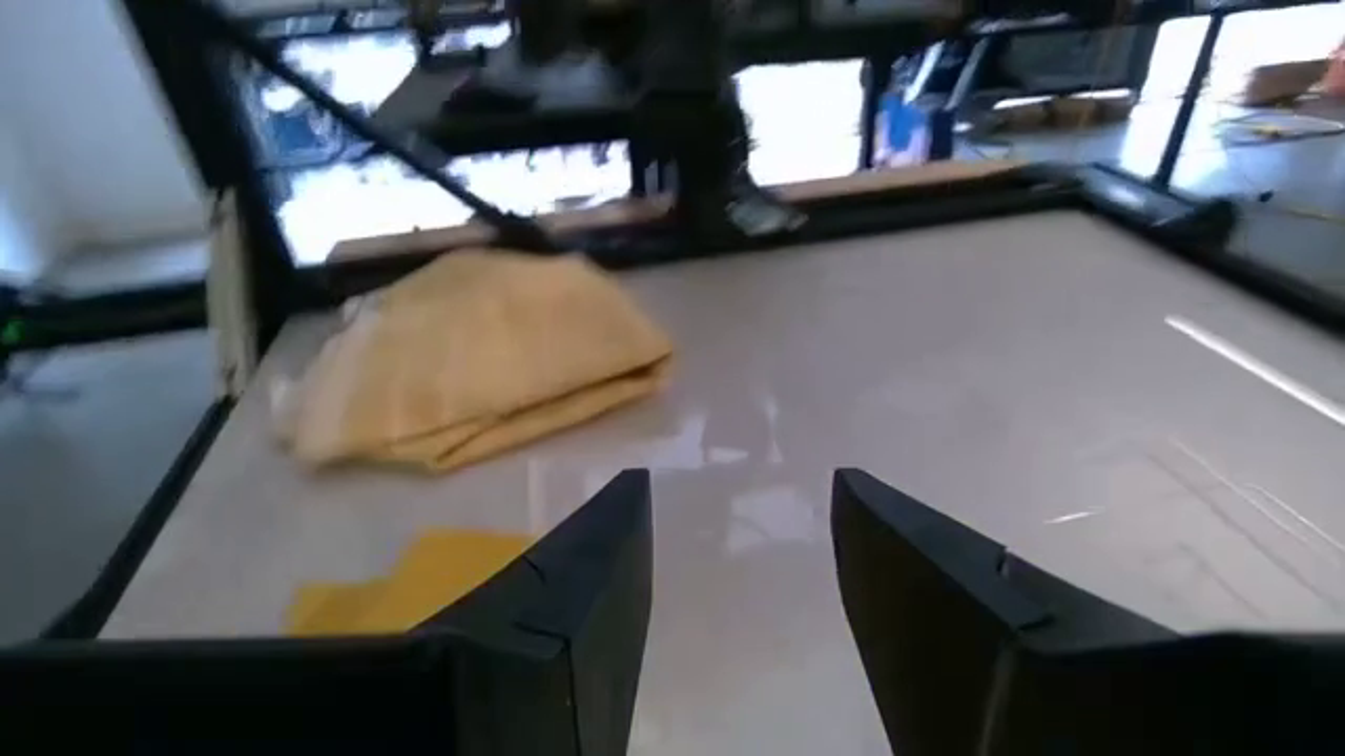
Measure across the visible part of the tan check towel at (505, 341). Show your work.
Actual size ≈ 24.3 cm
Endpoints: (275, 427), (630, 296)
Apparent size = √((630 - 275)² + (427 - 296)²) = 378 px
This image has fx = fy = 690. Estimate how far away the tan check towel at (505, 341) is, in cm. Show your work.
Depth = focal length × actual size / apparent size = 690 × 24.3 / 378 = 44.4 cm
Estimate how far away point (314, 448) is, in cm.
38.9
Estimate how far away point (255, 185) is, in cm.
50.3
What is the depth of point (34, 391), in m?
0.495
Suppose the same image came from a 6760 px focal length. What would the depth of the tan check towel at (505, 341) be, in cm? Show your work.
Depth = focal length × actual size / apparent size = 6760 × 24.3 / 378 = 434.6 cm
